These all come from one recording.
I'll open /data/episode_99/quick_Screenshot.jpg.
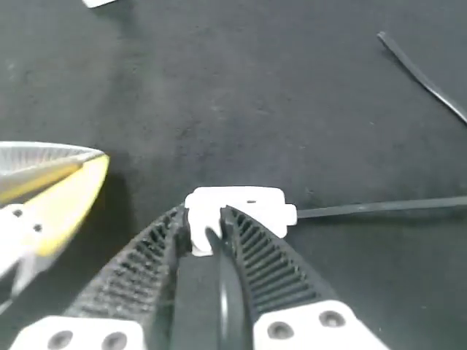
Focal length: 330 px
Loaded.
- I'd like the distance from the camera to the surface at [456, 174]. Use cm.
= 20
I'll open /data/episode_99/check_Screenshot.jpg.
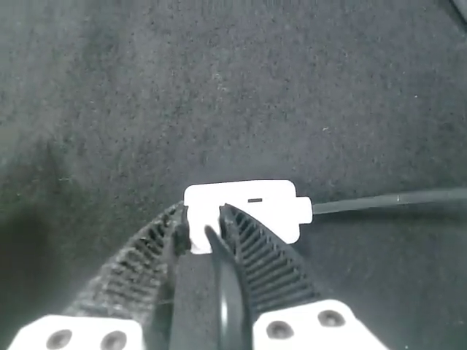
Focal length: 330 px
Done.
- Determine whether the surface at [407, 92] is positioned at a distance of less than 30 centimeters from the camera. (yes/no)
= yes
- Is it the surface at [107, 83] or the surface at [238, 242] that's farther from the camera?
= surface at [107, 83]
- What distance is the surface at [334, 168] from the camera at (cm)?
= 16
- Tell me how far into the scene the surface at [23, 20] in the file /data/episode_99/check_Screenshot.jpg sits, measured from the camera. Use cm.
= 17
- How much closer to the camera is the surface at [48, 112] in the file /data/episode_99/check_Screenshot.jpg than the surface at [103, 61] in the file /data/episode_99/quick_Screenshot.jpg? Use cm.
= 5
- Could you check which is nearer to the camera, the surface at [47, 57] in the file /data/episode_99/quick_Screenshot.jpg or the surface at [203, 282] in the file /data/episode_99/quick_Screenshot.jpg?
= surface at [203, 282] in the file /data/episode_99/quick_Screenshot.jpg
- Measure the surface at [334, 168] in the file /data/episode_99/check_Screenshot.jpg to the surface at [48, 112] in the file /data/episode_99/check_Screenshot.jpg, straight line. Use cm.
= 14
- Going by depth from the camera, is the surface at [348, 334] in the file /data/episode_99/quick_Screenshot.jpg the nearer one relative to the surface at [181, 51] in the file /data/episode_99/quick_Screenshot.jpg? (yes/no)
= yes
